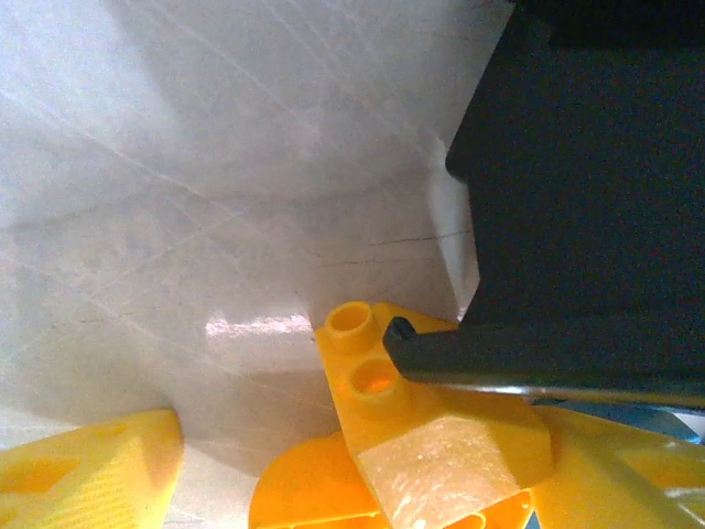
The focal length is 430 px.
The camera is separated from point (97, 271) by 0.07 m.
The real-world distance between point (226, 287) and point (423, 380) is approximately 0.04 m.
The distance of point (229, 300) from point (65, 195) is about 0.03 m.
